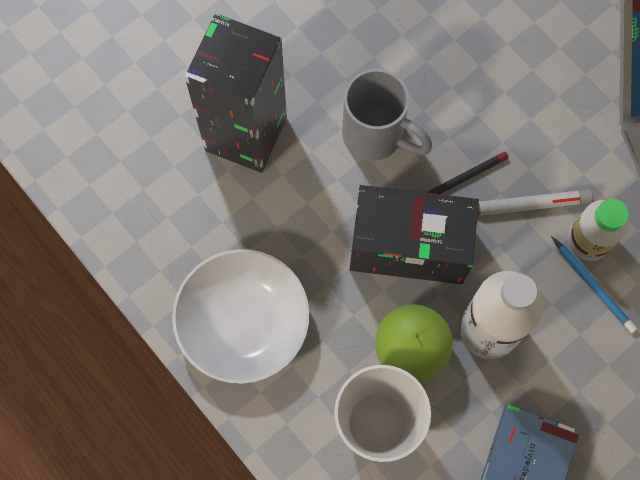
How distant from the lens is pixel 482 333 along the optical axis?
3.351 ft

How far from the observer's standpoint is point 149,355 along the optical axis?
5.917 feet

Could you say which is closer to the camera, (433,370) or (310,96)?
(433,370)

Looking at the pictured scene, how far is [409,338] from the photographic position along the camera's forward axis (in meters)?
1.041

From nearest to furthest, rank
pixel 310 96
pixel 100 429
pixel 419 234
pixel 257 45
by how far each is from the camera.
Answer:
1. pixel 257 45
2. pixel 419 234
3. pixel 310 96
4. pixel 100 429

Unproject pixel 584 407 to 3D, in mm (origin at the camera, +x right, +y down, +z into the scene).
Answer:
(268, 170, 1093)

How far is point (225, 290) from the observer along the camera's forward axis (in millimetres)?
1121

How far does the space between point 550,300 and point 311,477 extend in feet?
1.008

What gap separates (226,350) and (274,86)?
0.273m

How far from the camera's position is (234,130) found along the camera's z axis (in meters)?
1.067

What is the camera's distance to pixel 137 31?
120.8 cm

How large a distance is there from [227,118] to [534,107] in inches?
13.99

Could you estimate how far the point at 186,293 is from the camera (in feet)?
3.602

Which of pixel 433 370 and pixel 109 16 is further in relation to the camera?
pixel 109 16

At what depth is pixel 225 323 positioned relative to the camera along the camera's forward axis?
1.112 meters

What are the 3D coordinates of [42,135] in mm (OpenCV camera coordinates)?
(-302, -114, 1173)

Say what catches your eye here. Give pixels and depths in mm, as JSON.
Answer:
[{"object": "bottle", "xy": [598, 229], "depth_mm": 1064}]

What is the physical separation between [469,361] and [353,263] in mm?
156
